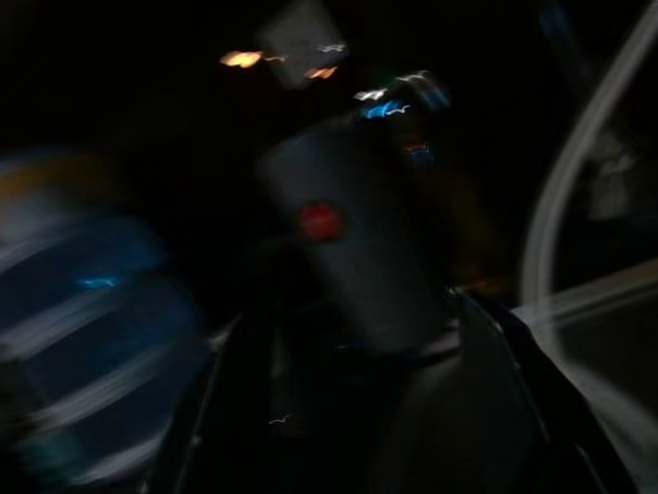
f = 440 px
**what depth is pixel column 527, row 419 at
(in inches)**
~2.7 inches

**what depth is pixel column 219, row 358 at
(in inches)**
~3.4 inches

**what depth is pixel column 521, row 366 at
(in inches)**
~3.0 inches

**what depth is pixel column 479, row 298 at
(in inches)**
~3.8 inches

**what depth is pixel column 199, row 440 at
(in inches)**
~2.7 inches

**what depth is pixel column 506, row 390 at
(in inches)**
~3.0 inches

**So how far away from us is pixel column 520, row 397 in this picture? (in inches)**
~2.9 inches

